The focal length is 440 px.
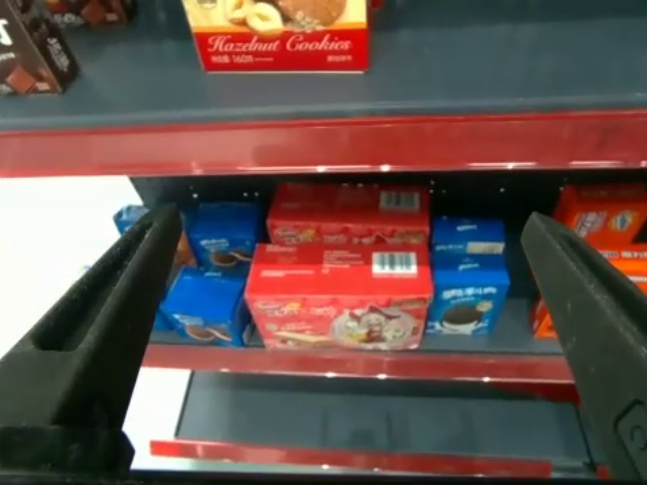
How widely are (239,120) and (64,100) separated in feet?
0.564

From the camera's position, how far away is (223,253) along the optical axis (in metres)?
0.702

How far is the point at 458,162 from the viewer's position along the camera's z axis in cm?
33.2

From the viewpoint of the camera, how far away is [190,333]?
25.85 inches

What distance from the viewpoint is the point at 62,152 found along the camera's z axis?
37.4 cm

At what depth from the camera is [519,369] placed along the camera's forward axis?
2.073ft

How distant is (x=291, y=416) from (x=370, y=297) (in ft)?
1.701

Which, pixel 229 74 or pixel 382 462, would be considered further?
pixel 382 462

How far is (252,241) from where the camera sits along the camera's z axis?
0.679 meters

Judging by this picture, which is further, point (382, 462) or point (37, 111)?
point (382, 462)

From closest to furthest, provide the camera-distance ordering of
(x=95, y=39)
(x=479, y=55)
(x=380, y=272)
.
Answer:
(x=479, y=55) < (x=95, y=39) < (x=380, y=272)

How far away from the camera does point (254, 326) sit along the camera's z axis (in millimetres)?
671

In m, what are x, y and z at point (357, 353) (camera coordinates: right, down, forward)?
(0.049, 0.161, 0.635)

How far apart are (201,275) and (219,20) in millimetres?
417

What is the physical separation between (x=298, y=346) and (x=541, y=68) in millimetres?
459

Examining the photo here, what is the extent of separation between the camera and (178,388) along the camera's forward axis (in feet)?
3.151

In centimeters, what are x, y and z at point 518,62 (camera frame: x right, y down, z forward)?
(15.5, -14.3, 35.4)

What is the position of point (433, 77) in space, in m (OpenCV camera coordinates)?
(0.086, -0.130, 0.349)

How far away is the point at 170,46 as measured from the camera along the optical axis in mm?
426

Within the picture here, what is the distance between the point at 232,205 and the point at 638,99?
0.554 m

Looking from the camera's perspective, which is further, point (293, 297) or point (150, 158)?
point (293, 297)

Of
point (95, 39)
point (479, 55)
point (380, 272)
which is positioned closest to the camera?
point (479, 55)

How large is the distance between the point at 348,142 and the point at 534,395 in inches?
33.04
